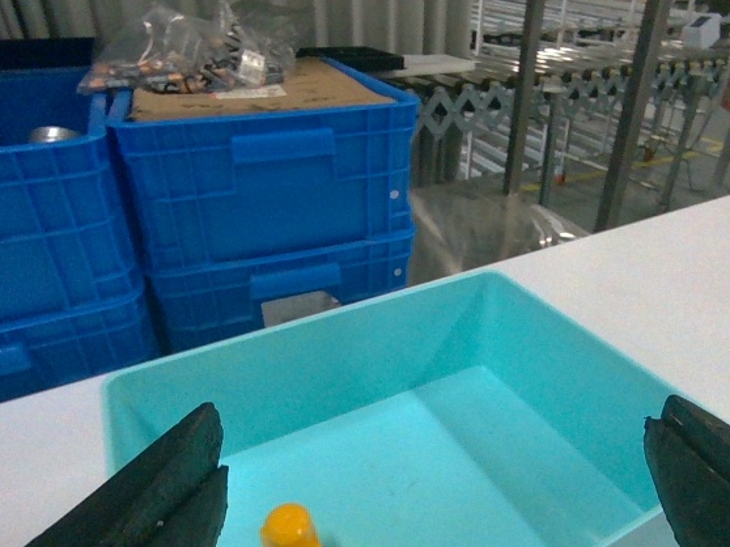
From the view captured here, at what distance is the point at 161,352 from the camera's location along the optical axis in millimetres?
631

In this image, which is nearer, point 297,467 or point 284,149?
point 297,467

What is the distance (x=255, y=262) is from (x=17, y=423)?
26.1cm

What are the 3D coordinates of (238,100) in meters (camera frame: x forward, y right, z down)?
(0.671, -0.155, -0.215)

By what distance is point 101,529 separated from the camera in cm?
6.9

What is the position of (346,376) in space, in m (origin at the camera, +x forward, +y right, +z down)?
(0.426, -0.015, 0.083)

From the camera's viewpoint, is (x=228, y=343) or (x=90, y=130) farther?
(x=90, y=130)

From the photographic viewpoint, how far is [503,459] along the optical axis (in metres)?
0.394

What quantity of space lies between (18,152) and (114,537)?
1.517ft

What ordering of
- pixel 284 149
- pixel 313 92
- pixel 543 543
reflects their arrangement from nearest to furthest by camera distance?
pixel 543 543
pixel 284 149
pixel 313 92

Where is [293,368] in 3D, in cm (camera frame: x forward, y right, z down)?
(40.1, -5.3, 7.2)

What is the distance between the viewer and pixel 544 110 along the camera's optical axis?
1888 millimetres

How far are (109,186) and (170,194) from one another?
0.060 meters

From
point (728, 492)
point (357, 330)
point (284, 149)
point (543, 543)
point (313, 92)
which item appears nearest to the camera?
point (728, 492)

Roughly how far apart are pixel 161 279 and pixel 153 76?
10.85 inches

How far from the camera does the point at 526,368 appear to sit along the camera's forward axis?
43.3 cm

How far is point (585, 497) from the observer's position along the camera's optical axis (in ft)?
1.181

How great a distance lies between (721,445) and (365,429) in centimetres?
36.5

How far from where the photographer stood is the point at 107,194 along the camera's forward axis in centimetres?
49.7

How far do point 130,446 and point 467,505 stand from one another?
0.224m

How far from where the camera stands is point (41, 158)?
0.449 metres

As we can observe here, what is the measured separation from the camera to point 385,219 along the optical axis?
0.640 metres

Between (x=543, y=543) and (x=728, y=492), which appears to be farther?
(x=543, y=543)
